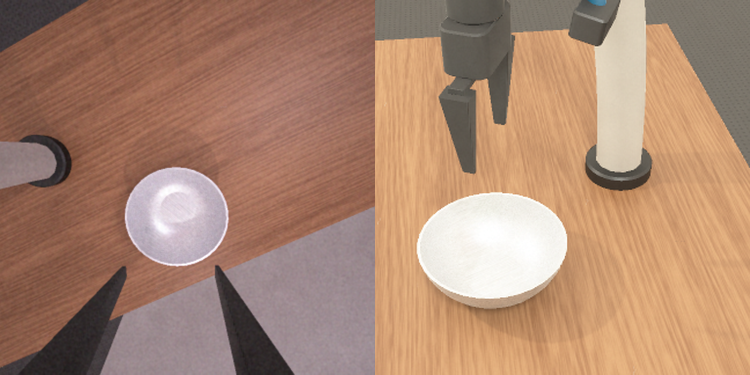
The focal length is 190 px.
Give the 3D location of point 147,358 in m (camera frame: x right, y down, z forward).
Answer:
(-0.144, 0.619, 0.667)

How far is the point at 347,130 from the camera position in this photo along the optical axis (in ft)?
1.076

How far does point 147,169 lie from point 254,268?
74.3cm

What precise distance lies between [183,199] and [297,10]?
35.6 centimetres

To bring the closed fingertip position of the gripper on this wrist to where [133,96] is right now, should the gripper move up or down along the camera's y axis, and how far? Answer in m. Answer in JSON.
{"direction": "up", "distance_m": 0.230}

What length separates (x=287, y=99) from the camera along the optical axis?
12.51 inches

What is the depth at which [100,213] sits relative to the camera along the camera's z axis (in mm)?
351

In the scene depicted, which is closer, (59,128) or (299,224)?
(59,128)

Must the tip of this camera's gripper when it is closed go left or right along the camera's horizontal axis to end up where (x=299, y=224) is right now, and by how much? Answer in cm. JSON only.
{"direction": "right", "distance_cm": 23.0}

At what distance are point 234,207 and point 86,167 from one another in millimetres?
283

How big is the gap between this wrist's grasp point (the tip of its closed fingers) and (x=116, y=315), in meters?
0.327

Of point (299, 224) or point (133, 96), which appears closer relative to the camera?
point (133, 96)

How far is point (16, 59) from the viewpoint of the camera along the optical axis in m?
0.303

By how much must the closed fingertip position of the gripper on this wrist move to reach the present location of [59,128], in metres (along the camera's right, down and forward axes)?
(-0.210, -0.178, 0.155)

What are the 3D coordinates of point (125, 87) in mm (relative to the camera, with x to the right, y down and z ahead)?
(-105, -168, 312)

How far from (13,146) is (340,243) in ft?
3.383

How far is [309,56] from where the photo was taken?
306 mm

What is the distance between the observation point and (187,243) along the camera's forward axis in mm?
340

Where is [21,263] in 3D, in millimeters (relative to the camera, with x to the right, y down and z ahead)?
(-334, 154, 369)

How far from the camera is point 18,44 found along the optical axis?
0.980 ft

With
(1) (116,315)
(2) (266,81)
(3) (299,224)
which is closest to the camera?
(2) (266,81)

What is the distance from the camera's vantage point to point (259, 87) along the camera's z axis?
31.4 centimetres

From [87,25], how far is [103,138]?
17.4 centimetres

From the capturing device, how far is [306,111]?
0.322 m

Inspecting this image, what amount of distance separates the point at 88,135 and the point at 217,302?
0.771 metres

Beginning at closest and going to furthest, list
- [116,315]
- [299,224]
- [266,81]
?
[266,81] < [299,224] < [116,315]

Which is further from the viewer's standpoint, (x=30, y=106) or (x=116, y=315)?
(x=116, y=315)
